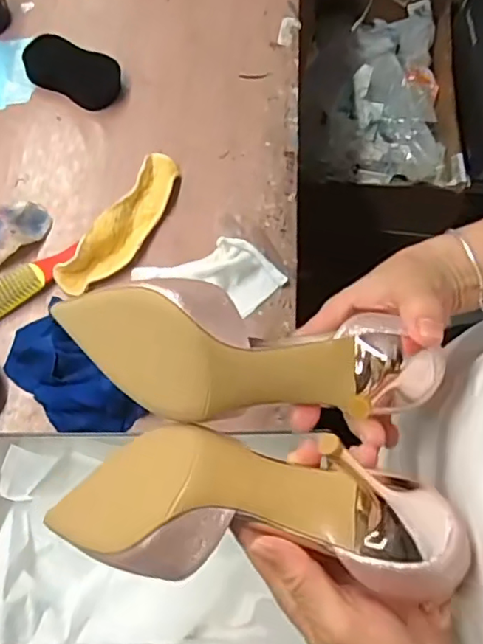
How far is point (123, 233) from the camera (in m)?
0.634
